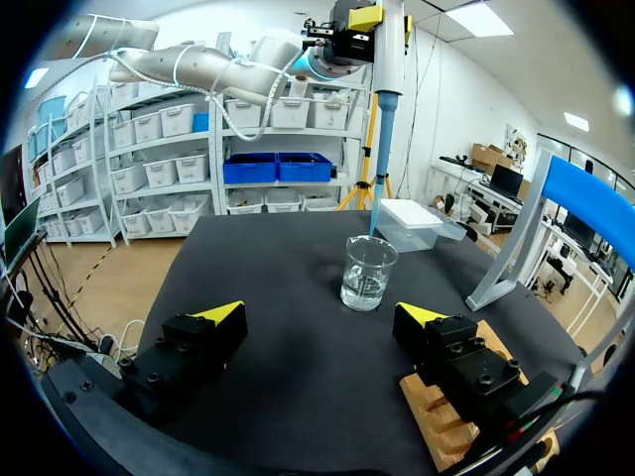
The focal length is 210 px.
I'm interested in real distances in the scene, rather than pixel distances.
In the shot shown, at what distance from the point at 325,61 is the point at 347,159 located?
1.88 metres

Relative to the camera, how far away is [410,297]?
28.5cm

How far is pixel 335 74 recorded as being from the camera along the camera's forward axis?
0.30 metres

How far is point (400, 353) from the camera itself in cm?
20.2

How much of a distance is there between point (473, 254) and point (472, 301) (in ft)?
0.64

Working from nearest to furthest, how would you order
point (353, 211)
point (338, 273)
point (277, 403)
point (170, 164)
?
point (277, 403)
point (338, 273)
point (353, 211)
point (170, 164)

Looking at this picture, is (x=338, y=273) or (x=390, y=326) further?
(x=338, y=273)

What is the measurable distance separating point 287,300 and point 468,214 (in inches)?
111.93

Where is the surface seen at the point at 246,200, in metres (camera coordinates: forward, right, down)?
(1.826, -0.689, -0.287)

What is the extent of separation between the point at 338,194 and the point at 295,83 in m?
1.26

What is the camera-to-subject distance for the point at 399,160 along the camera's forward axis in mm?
2276

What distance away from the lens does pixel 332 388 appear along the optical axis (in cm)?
16.5

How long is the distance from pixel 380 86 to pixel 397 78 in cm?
1.8

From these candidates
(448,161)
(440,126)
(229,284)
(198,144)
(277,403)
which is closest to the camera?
(277,403)

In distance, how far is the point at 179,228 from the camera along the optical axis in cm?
152.9

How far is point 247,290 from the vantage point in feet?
0.92

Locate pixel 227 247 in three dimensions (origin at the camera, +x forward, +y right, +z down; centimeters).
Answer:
(36.8, -17.8, 2.9)

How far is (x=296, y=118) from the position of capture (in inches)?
52.83

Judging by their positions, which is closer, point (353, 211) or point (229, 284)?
point (229, 284)

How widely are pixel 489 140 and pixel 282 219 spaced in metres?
3.78

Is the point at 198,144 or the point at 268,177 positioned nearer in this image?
the point at 268,177

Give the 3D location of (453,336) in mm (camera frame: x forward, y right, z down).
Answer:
(63, 52, 41)

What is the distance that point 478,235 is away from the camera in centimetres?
184.4
